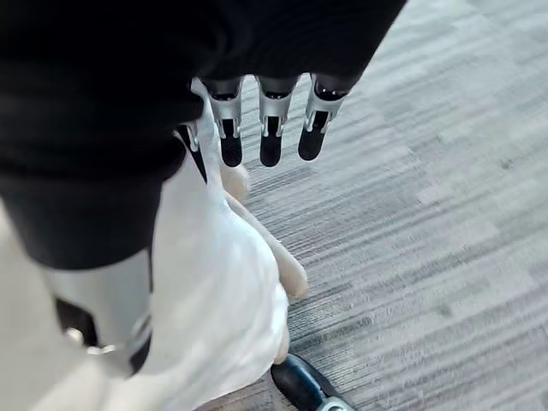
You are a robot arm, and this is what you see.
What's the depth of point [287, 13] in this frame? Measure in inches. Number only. 2.4
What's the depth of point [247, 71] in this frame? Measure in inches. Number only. 3.0
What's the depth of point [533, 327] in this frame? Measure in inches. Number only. 19.9
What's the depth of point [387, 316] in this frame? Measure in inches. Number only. 21.3
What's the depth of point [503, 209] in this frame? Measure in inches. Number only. 23.1
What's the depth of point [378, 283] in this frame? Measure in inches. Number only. 22.1
